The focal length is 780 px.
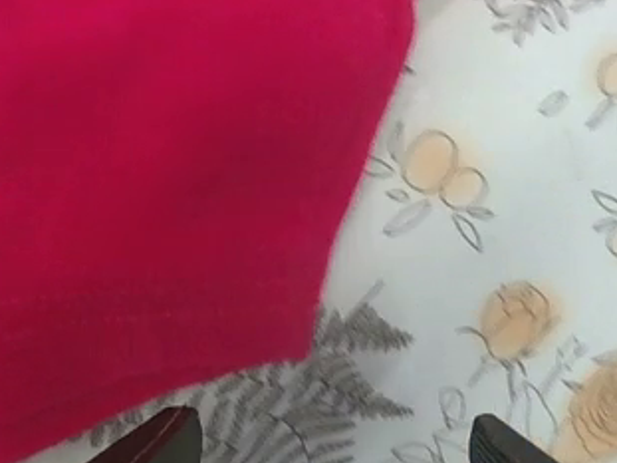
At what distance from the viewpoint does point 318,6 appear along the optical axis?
0.126 meters

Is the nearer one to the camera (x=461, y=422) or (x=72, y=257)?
(x=72, y=257)

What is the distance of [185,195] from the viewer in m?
0.137

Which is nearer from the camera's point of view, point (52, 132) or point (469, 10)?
point (52, 132)

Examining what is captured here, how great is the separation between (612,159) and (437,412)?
70 mm

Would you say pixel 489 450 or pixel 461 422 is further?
pixel 461 422

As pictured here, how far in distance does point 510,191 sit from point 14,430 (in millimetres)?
112

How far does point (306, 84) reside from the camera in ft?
0.432

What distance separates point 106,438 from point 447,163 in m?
0.098

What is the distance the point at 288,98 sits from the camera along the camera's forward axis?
0.434ft

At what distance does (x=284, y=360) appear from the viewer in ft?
0.552

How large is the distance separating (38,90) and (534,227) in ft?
0.347

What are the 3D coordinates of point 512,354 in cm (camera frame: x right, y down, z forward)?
(4.9, 2.9, 18.2)

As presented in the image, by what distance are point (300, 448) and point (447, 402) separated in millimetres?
37

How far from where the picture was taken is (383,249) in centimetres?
17.1

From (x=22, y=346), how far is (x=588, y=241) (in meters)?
0.121

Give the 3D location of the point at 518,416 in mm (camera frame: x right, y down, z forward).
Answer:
(52, 46, 187)

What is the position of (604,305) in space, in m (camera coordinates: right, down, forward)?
(0.070, 0.017, 0.181)

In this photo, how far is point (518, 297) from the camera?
177 millimetres

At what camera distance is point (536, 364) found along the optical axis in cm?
18.3

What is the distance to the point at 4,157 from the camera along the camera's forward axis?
12.7 cm

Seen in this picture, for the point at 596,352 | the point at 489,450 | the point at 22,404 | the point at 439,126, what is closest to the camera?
the point at 489,450

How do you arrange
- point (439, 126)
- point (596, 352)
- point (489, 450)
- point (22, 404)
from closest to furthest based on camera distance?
point (489, 450), point (22, 404), point (439, 126), point (596, 352)
